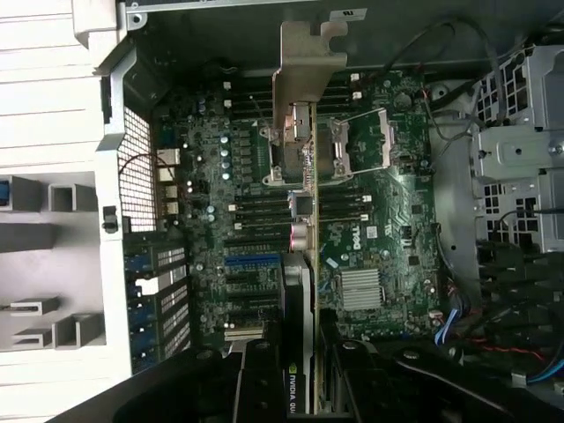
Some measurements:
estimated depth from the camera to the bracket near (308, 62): 5.1 inches
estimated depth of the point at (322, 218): 15.4 inches
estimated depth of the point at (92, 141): 16.4 inches
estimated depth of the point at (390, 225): 15.5 inches
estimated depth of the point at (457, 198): 16.1 inches
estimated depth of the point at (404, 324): 15.4 inches
